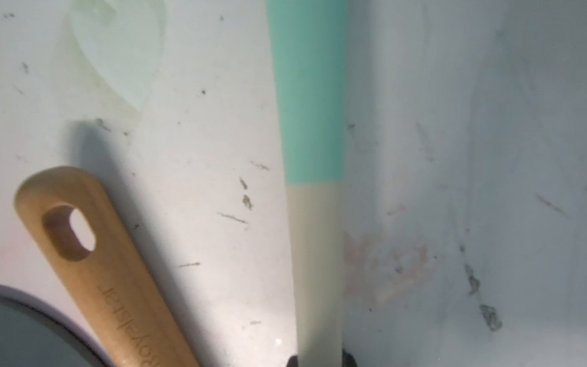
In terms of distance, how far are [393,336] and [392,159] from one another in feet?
0.171

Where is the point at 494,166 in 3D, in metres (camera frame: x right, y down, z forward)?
(0.053, -0.004, 0.070)

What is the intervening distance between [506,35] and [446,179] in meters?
0.034

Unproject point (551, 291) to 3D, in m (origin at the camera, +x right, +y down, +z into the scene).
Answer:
(0.071, 0.028, 0.070)

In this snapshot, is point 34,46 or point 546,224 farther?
point 34,46

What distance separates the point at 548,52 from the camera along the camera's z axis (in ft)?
0.210

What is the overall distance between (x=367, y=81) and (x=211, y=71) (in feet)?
0.150

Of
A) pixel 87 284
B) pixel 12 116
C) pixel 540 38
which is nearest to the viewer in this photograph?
pixel 540 38

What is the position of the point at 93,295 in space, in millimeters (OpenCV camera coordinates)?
(-62, 33, 90)

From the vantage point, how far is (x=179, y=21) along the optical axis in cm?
8.9

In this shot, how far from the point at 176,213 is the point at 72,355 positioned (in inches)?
3.22

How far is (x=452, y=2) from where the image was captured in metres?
0.068

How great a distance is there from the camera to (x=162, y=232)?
102 millimetres

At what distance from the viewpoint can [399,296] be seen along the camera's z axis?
0.082 meters

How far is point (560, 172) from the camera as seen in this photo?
0.217 ft

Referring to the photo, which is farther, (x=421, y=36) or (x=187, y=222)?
(x=187, y=222)

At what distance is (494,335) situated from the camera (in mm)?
76

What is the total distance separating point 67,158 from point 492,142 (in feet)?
0.453

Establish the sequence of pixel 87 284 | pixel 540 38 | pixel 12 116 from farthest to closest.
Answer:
pixel 12 116 → pixel 87 284 → pixel 540 38

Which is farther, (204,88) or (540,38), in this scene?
(204,88)

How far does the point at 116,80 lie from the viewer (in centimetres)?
9.8

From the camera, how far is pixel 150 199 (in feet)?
0.332
